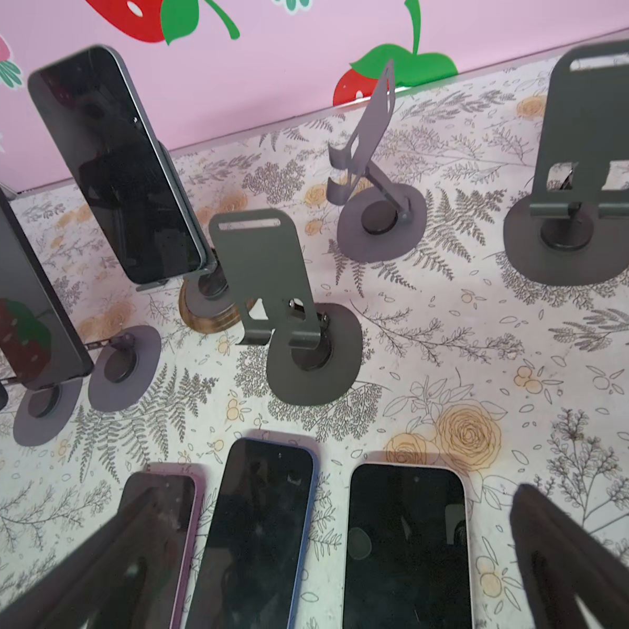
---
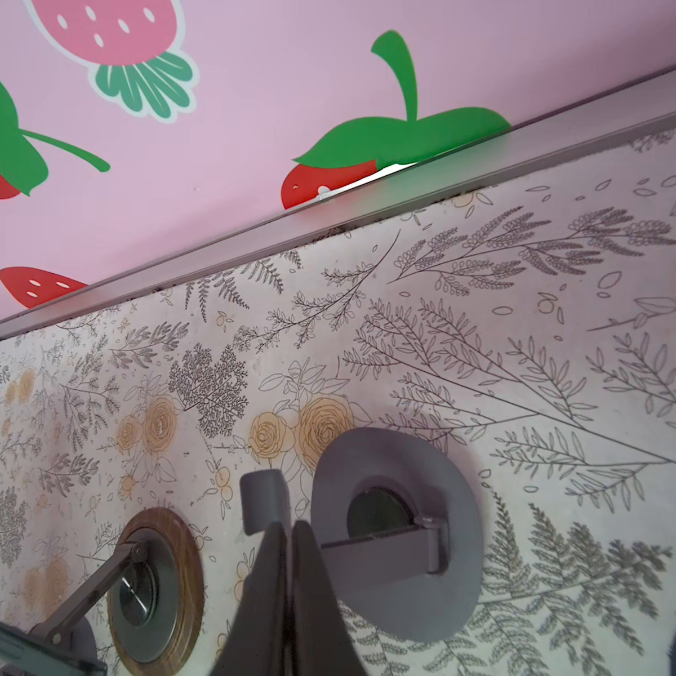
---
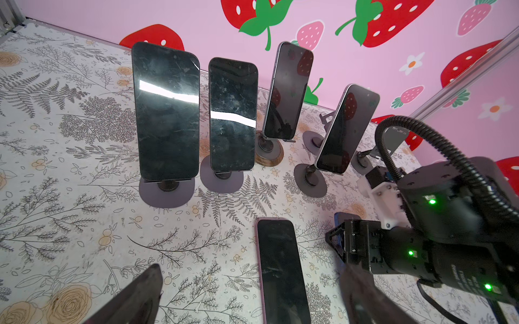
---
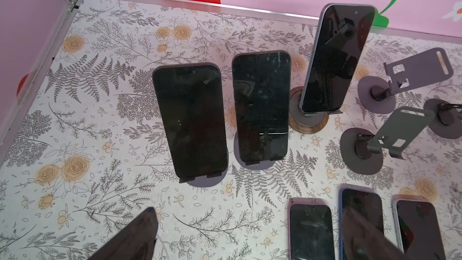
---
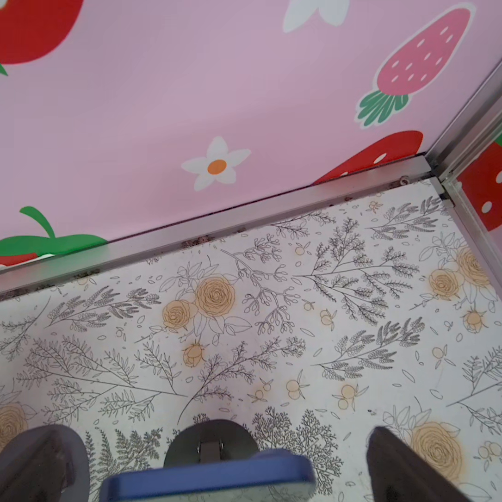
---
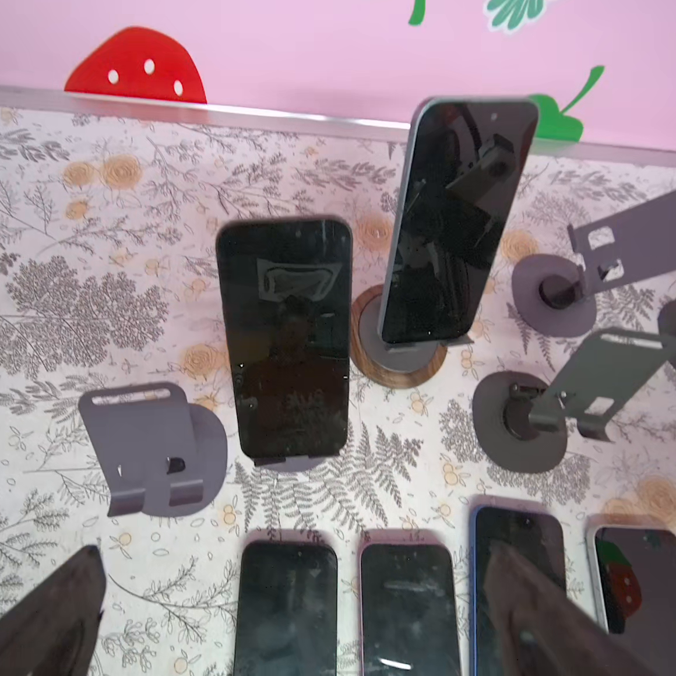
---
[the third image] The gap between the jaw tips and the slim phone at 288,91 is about 29.9 cm.
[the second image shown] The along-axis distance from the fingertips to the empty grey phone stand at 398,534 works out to 3.7 cm.
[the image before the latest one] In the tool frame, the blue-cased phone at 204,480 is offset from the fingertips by 0.3 cm left, 0.9 cm down and 0.4 cm back.
